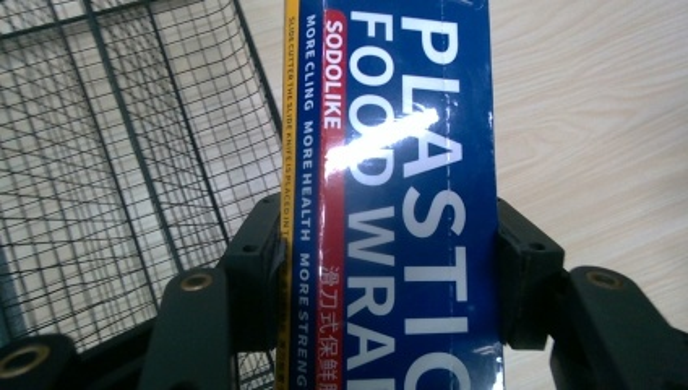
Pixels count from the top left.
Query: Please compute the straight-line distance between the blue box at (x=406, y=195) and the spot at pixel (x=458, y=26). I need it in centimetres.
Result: The distance is about 4.6 cm.
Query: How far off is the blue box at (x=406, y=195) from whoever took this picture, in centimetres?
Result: It's about 8.2 cm away.
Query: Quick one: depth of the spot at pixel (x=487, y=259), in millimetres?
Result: Roughly 82 mm from the viewpoint.
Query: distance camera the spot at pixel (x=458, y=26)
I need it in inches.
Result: 3.5 in from the camera.
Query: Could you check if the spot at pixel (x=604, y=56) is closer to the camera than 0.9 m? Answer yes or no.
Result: yes
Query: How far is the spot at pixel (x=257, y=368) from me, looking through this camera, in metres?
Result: About 0.308 m.
